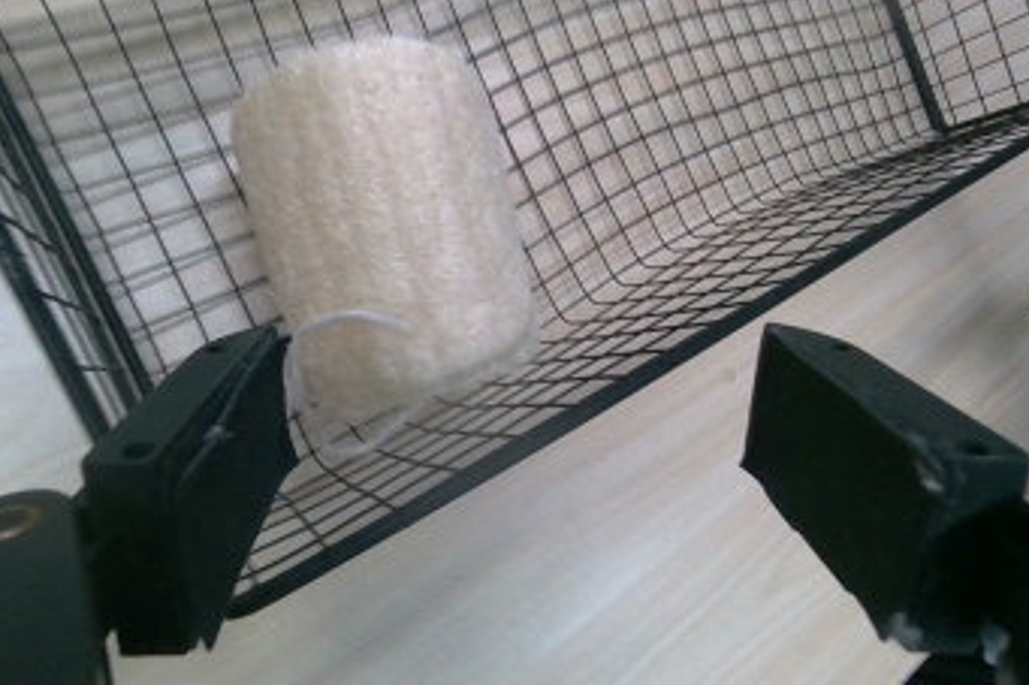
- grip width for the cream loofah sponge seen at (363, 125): 58 mm
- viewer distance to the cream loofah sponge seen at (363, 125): 137 mm
